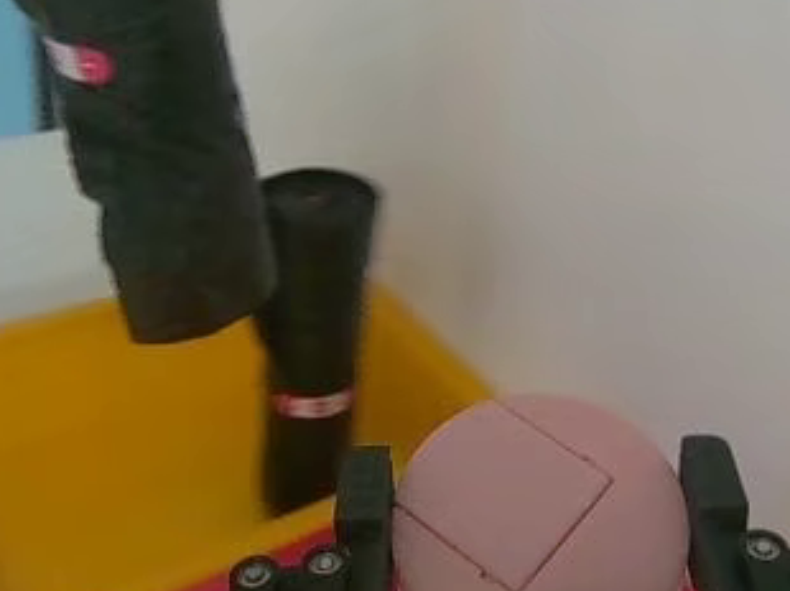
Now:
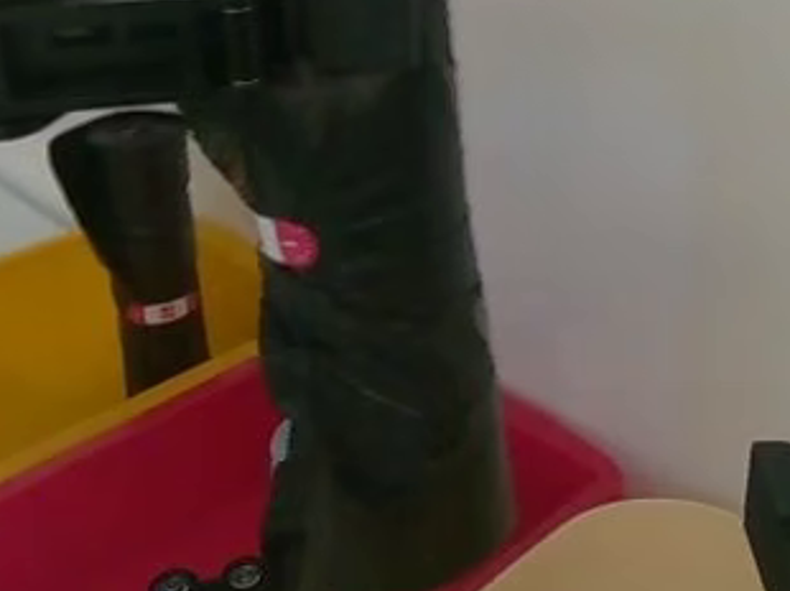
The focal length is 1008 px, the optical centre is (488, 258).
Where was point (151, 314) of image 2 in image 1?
[302, 407]
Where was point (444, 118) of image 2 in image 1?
moved
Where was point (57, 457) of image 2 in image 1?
out of view
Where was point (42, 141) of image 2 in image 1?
hidden
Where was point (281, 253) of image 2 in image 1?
moved
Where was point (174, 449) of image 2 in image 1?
out of view
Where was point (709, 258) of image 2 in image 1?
out of view
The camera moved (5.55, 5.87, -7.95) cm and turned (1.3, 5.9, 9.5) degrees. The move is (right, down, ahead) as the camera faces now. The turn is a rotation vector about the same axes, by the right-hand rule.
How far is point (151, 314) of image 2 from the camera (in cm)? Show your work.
Same point in image 1: (302, 407)
Lens distortion: small
With the camera's turn undone = (302, 407) rotated by (-1.3, -5.9, -9.5) degrees = (222, 472)
Parallax in y = 472 - 314 = 158 px
Pixels from centre = 472 - 258 = 214 px
Depth = (focal length · move down - pixels from centre · move ahead) / parallax = (1008 · 5.87 - 214 · (-7.95)) / 158 = (5916.96 - (-1701.3)) / 158 = 7618.26 / 158 = 48.2 cm
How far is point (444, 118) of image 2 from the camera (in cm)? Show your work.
Same point in image 1: it moved, so can't triangulate
Depth by eye ≈ 18.8 cm
